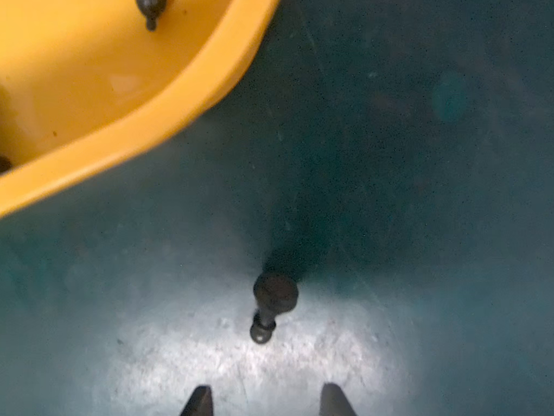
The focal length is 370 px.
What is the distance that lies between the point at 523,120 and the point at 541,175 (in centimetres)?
1.8

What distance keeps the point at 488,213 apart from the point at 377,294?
0.149 feet

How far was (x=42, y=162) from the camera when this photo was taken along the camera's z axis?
0.06 metres

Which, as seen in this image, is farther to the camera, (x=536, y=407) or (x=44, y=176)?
(x=536, y=407)

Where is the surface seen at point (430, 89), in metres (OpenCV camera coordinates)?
(0.050, -0.037, 0.124)

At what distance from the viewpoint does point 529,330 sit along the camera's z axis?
13.6 centimetres

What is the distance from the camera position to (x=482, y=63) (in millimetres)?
123

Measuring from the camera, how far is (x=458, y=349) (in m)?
0.14

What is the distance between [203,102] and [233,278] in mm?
86

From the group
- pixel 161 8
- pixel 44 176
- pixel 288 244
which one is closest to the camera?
pixel 44 176

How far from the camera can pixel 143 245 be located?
137 millimetres

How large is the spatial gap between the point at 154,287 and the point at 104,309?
23 mm

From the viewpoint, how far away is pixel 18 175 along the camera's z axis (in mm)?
64

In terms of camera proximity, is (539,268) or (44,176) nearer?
(44,176)

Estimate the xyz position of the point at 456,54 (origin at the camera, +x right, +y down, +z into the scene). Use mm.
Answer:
(58, -47, 122)

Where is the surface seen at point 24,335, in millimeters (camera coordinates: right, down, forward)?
(-104, 49, 144)

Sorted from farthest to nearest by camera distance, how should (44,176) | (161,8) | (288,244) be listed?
(288,244) > (161,8) > (44,176)

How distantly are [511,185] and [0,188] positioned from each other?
145 mm

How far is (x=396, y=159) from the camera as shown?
12.8cm

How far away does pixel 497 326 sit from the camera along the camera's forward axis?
0.14 m

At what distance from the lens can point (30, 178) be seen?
64 mm

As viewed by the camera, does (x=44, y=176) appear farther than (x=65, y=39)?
No
